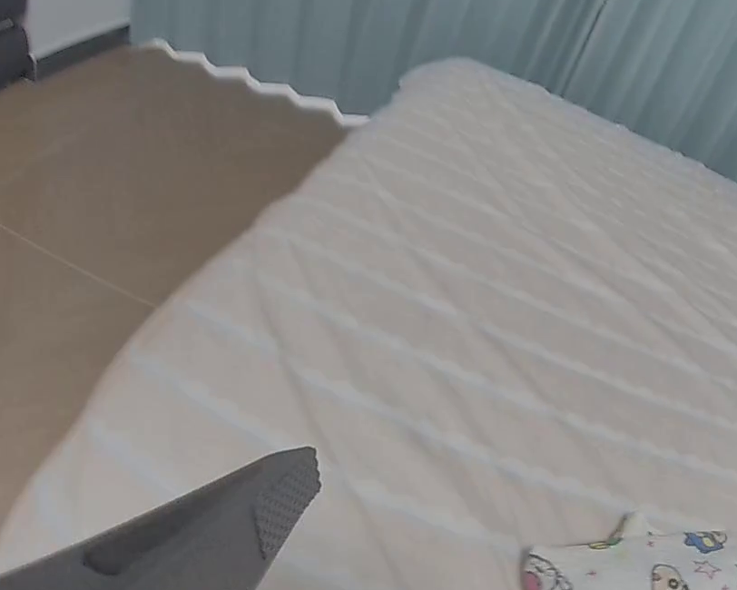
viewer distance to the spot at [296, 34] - 60.8 in
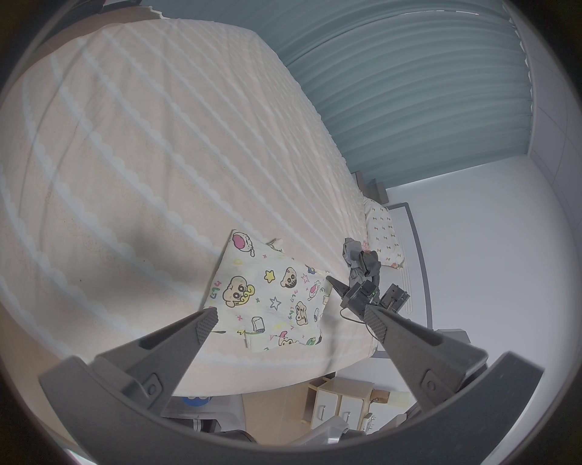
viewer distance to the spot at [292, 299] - 11.7 in
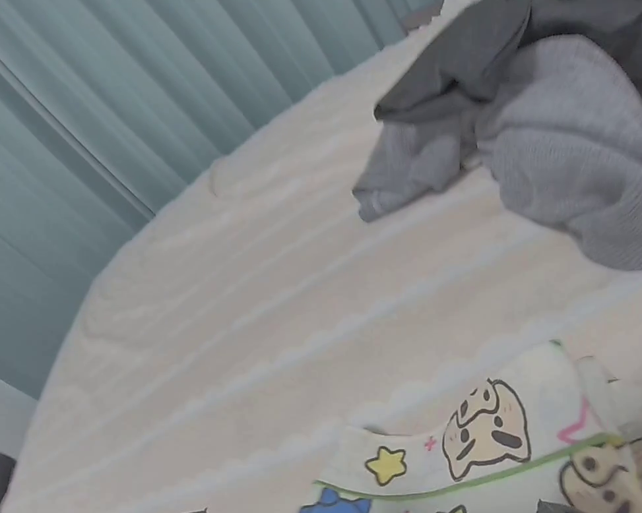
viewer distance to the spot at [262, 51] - 50.6 in
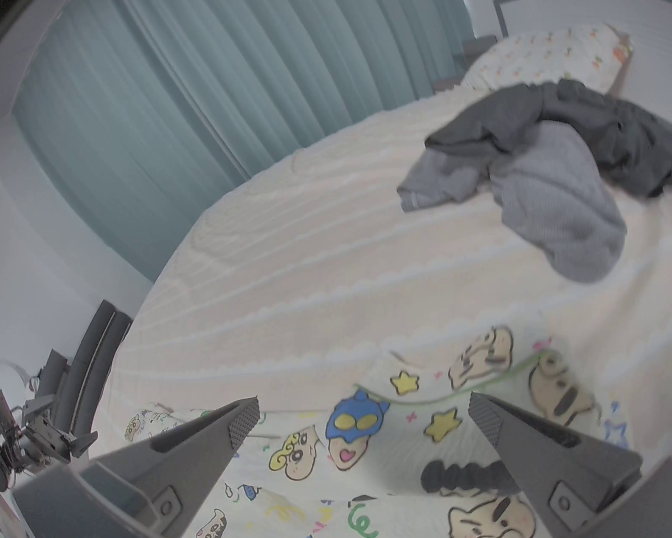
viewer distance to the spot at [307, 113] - 46.5 in
